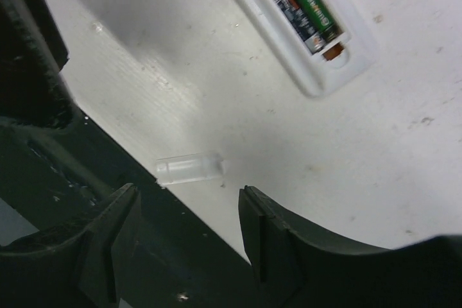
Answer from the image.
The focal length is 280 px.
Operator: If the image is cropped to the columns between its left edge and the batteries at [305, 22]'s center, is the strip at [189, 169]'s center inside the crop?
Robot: yes
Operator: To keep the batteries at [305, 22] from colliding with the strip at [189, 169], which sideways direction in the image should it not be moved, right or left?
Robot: left
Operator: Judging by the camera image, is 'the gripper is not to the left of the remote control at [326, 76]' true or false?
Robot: false
